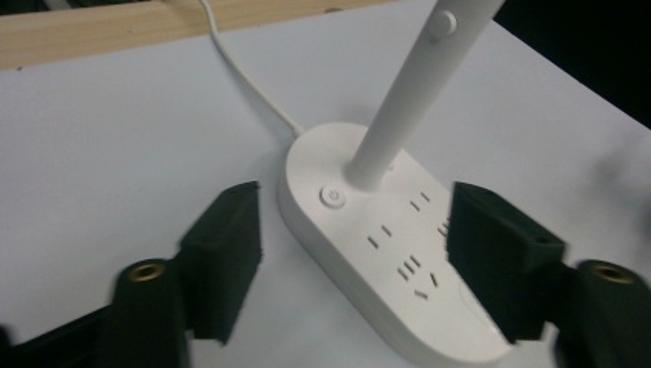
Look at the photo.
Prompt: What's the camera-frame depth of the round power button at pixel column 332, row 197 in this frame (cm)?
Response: 20.1

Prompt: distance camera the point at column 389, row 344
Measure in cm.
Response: 19.0

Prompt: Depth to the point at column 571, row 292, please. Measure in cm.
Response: 6.4

